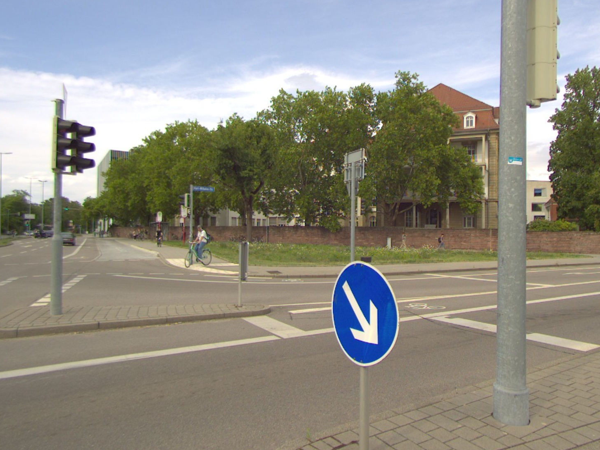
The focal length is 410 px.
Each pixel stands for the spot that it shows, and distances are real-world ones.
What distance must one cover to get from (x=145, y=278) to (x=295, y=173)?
40.4 meters

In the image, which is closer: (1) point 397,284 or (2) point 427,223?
(1) point 397,284

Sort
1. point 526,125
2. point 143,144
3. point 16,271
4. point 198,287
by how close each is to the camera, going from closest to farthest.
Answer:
point 526,125
point 198,287
point 16,271
point 143,144

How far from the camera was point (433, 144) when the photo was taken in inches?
1595

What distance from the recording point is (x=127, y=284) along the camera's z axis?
11.7 meters

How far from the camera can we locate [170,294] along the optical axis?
9.99 m

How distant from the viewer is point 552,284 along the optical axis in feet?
40.6

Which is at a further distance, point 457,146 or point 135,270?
point 457,146

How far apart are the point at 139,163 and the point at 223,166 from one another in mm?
38608

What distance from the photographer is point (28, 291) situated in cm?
986

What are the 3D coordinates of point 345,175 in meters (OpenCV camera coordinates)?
(2.13, -2.20, 18.69)

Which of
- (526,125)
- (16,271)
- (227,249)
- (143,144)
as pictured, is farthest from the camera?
(143,144)

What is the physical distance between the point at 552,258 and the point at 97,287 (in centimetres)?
2653

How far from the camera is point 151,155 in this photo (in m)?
64.8

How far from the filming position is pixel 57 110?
7107mm

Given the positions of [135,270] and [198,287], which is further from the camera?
[135,270]

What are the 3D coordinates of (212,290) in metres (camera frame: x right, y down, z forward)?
(-2.27, 1.66, 10.89)

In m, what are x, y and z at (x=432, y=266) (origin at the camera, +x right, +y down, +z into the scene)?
(6.33, 1.92, 18.99)

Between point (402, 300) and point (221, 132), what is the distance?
26648 millimetres

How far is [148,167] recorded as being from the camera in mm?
62084

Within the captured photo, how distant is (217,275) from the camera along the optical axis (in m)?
14.7

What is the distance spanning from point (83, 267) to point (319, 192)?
35.4 meters

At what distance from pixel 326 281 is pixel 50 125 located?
8.76 metres
